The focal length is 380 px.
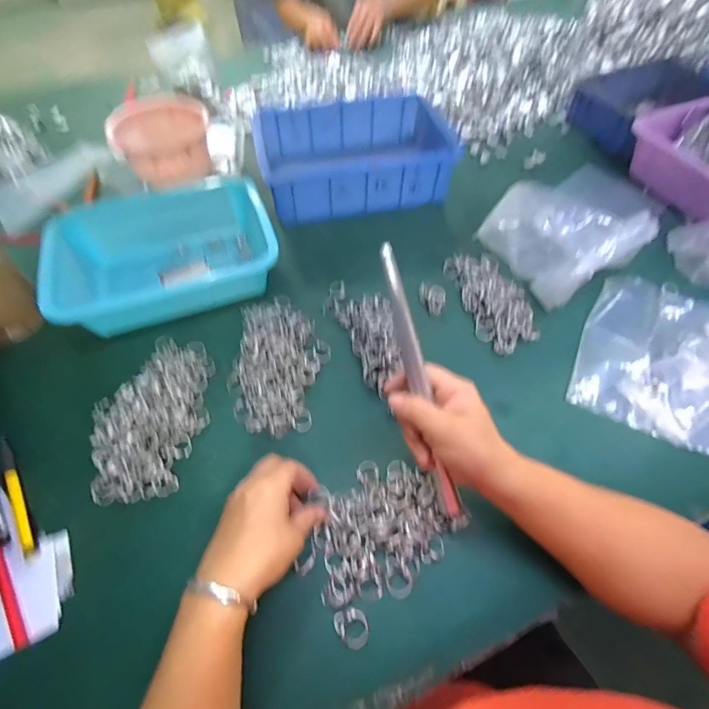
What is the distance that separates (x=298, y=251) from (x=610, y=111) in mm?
587

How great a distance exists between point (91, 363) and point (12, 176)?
451 millimetres

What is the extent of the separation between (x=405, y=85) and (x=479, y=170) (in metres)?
0.257

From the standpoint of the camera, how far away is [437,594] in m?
0.337

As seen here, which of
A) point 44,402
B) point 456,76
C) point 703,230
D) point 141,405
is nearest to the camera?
point 141,405

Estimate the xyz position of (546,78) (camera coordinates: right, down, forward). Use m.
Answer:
(0.397, -0.571, 0.795)

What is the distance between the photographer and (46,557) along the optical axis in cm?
35.5

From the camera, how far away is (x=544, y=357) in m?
0.468

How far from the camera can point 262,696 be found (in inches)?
11.64

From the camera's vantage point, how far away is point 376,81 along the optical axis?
31.70 inches

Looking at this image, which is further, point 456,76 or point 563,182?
point 456,76

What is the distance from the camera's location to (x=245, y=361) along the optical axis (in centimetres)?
44.5

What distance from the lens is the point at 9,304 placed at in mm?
457

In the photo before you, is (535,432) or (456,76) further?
(456,76)

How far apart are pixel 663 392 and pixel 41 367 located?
0.722 m

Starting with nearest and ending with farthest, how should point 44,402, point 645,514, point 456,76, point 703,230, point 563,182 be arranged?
point 645,514 < point 44,402 < point 703,230 < point 563,182 < point 456,76

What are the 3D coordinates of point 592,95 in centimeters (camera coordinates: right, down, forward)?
(42.1, -45.8, 68.1)

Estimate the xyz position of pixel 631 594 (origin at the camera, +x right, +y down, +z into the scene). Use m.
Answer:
(0.207, 0.179, 0.287)

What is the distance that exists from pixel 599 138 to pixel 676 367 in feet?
1.618

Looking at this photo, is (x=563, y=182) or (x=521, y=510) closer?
(x=521, y=510)

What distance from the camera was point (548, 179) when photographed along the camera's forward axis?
0.677 meters

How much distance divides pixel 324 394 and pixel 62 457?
28.5 cm

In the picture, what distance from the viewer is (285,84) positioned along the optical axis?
0.813m
